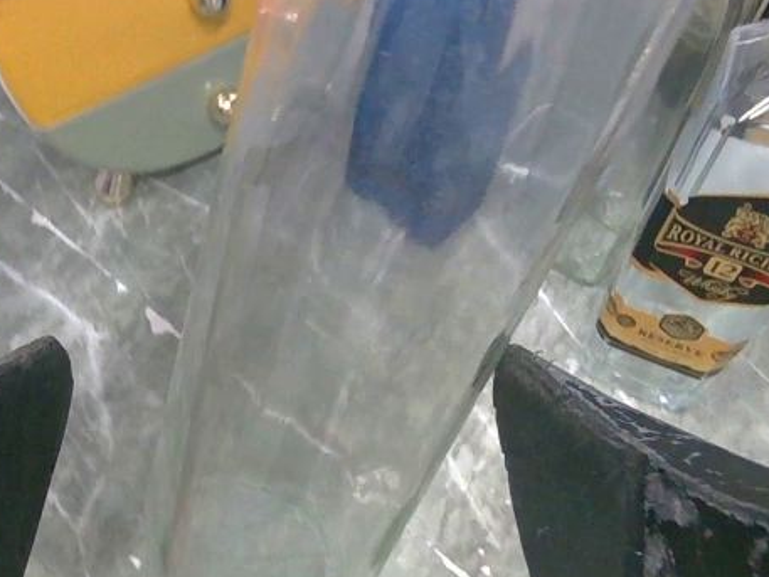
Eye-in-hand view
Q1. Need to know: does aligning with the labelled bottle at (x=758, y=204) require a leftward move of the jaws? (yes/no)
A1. No

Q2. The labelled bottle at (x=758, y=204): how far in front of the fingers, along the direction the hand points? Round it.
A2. 11 cm

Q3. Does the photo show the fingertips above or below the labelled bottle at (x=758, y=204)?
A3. Below

